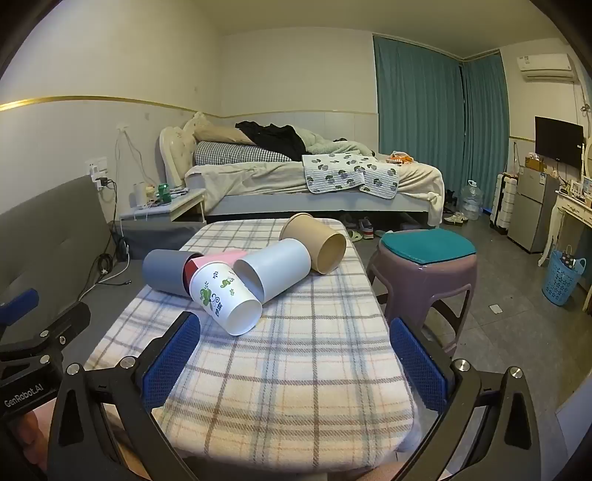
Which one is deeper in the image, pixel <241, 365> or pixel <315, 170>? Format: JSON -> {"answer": "pixel <315, 170>"}
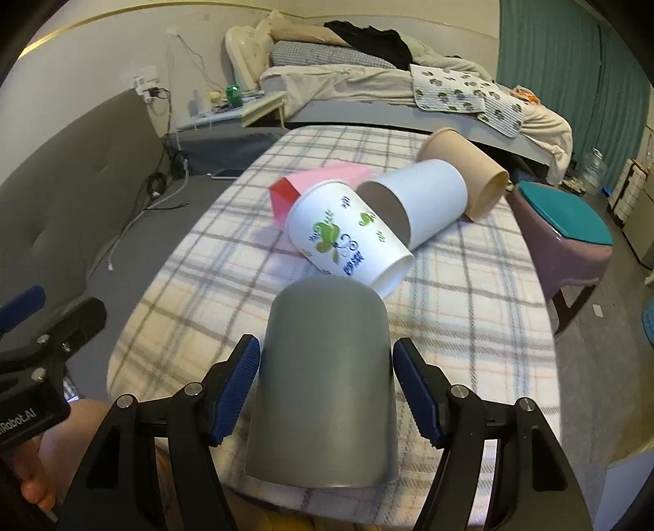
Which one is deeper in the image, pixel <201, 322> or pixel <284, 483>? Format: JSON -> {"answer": "pixel <201, 322>"}
